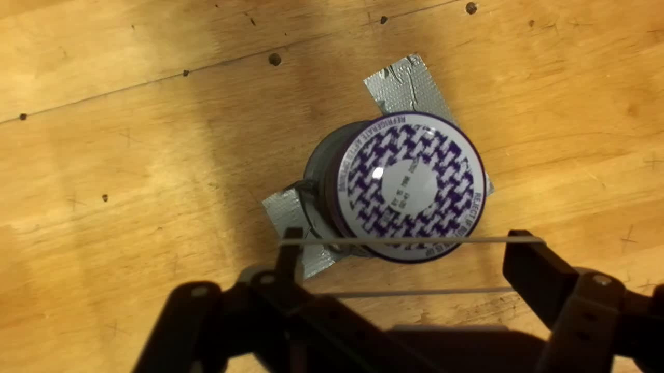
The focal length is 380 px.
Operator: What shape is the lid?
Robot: Round
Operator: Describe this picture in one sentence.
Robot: A robot gripper with bands stretched between its black fingers is above a jar with a purple and white patterned lid, which sits on a wooden surface with strips of silver tape beside it.
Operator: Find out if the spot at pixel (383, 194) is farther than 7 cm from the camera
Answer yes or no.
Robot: yes
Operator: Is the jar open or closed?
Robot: Closed
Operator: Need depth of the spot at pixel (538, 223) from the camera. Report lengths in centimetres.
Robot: 30.1
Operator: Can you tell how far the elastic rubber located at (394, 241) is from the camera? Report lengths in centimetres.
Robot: 15.8
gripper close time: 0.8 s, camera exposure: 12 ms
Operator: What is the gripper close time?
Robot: 0.8 s
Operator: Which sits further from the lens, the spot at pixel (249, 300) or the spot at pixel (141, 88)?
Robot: spot at pixel (141, 88)
